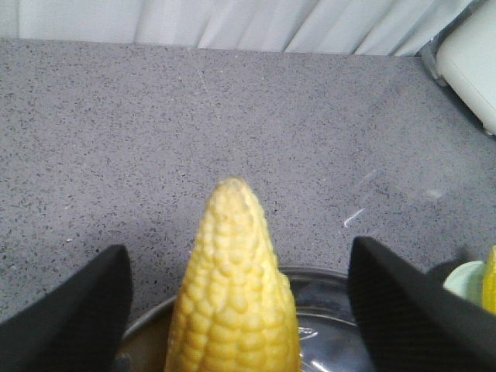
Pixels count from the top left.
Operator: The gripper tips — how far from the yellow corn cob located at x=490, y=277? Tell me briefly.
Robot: About 33.7 centimeters from the yellow corn cob located at x=490, y=277.
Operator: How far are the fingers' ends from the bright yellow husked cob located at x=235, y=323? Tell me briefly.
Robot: Looks like 2.5 centimeters.
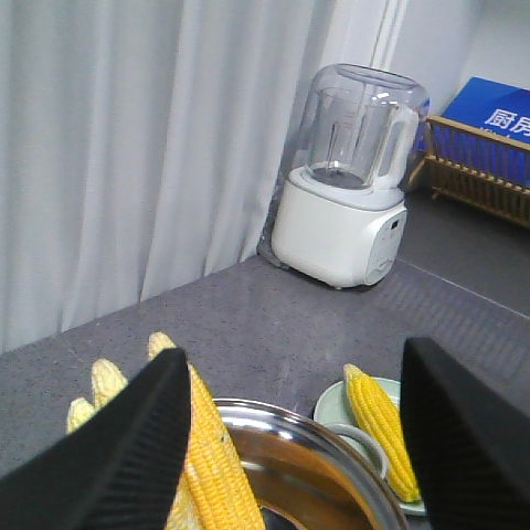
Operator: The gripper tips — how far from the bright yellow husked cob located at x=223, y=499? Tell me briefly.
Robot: About 33.0 centimeters from the bright yellow husked cob located at x=223, y=499.
